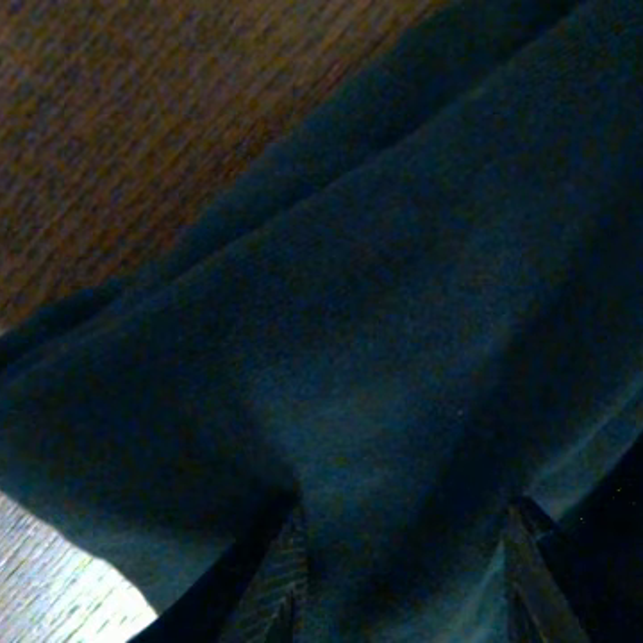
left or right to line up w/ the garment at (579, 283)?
Right.
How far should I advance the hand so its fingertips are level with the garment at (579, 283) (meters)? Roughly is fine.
About 0.03 meters.
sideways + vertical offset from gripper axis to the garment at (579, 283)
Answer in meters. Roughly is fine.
0.03 meters to the right / 0.03 meters up.
